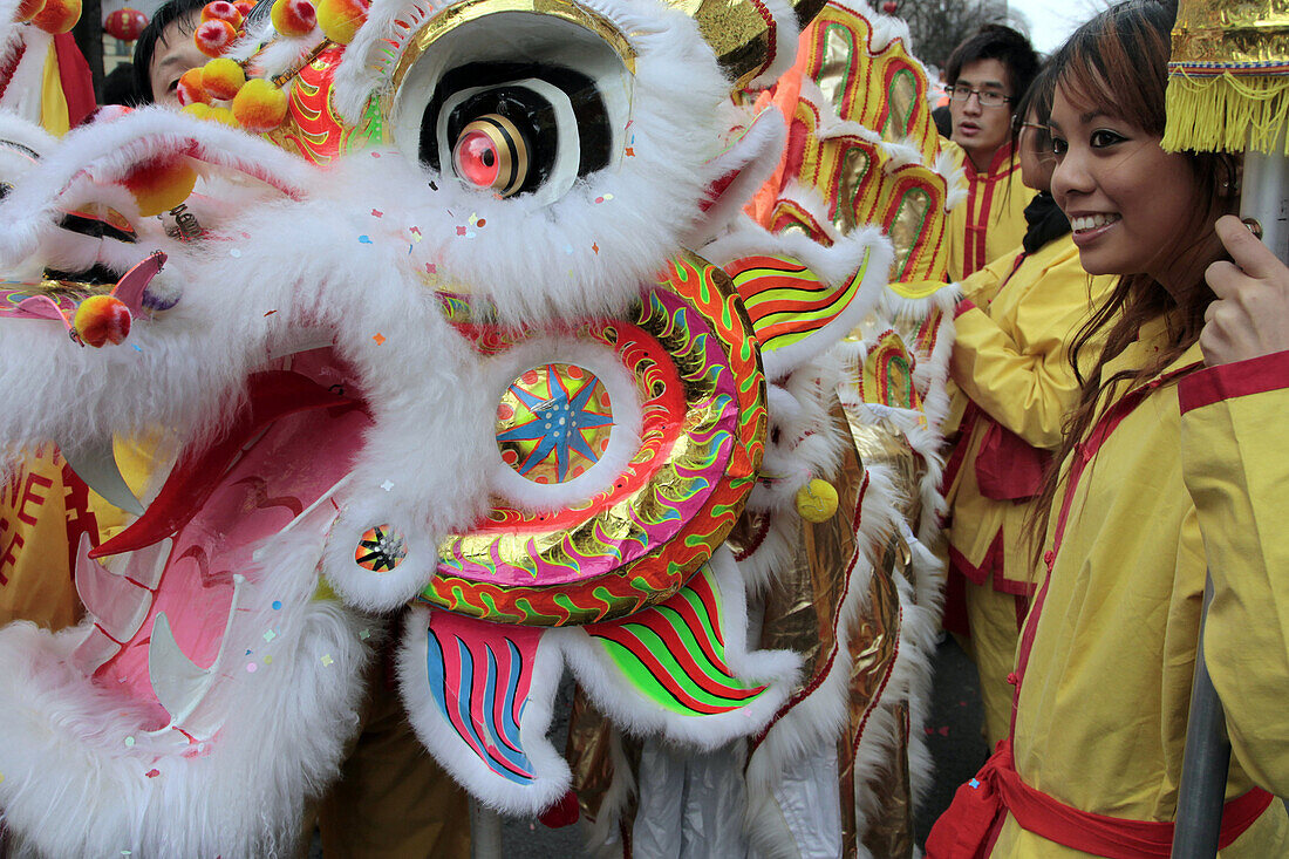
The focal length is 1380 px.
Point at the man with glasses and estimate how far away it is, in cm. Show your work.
Location: (987, 143)
Edge pixels: (981, 267), (994, 25)
Size in the image = √((994 - 981)² + (267 - 25)²) = 242 px
Physical size ≈ 54.5 cm
Depth = focal length · physical size / size in the image = 1380 · 54.5 / 242 = 310.8 cm
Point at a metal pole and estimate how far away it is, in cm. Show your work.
Location: (1202, 764)
Edge pixels: (1198, 857), (1211, 573)
Size in the image = √((1211 - 1198)² + (857 - 573)²) = 284 px
Physical size ≈ 23.6 cm
Depth = focal length · physical size / size in the image = 1380 · 23.6 / 284 = 114.7 cm
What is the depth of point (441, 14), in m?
1.352
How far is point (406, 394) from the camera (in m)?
1.363
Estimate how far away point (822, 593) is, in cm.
174.3
